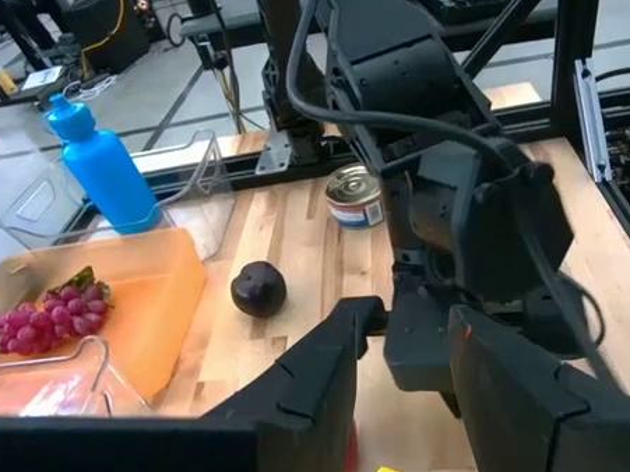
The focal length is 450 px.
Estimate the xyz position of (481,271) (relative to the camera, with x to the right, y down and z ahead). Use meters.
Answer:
(0.078, 0.017, 0.204)

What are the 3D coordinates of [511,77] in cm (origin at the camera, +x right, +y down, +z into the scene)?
(108.8, -87.8, 240.2)

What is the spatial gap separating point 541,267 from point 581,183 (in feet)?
1.275

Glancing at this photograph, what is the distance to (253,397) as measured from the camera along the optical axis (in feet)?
0.210

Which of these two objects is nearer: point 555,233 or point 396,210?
point 555,233

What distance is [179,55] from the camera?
453.7cm

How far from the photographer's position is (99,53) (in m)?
4.622

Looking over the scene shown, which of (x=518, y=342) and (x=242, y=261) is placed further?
(x=242, y=261)

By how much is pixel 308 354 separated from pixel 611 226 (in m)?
0.495

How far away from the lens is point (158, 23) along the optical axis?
5.070 m

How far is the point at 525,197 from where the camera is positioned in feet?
0.667

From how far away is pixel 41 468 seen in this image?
38mm

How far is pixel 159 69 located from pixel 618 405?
4.786m

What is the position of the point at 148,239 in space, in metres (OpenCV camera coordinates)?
(-0.195, 0.004, 0.559)

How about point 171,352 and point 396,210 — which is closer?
point 396,210

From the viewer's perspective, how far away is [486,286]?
0.207 metres

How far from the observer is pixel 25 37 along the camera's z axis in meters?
4.715

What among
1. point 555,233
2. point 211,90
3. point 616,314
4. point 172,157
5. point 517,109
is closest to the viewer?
point 555,233

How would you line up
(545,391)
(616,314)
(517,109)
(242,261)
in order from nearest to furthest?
1. (545,391)
2. (616,314)
3. (242,261)
4. (517,109)

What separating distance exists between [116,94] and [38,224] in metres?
3.893

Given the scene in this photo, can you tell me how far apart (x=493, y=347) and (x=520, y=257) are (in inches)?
5.77

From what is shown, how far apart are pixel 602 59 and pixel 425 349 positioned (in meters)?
3.145

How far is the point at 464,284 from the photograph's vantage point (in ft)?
0.683
